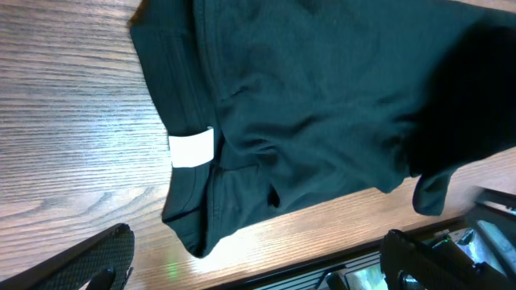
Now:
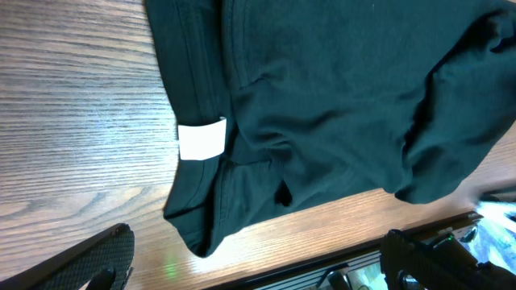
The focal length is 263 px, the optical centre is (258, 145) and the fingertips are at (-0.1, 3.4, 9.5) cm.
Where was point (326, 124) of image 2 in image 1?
[308, 129]
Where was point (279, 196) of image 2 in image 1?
[270, 198]
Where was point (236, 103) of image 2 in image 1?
[220, 114]
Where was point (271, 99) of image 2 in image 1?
[252, 109]
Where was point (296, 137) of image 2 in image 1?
[280, 142]
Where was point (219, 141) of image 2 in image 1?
[208, 149]
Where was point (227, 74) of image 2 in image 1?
[209, 89]
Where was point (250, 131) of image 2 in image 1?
[235, 139]
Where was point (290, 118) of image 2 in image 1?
[273, 124]
